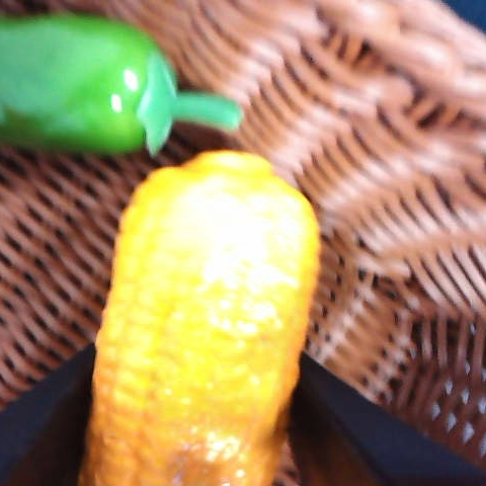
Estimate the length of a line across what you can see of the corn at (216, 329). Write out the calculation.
Real span ≈ 4.1 cm
Edge pixels: (104, 307), (303, 346)
Span in the image = sqrt((303 - 104)^2 + (346 - 307)^2) = 203 px
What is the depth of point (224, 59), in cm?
10.5
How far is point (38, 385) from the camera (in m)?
0.097
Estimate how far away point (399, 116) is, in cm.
9.3
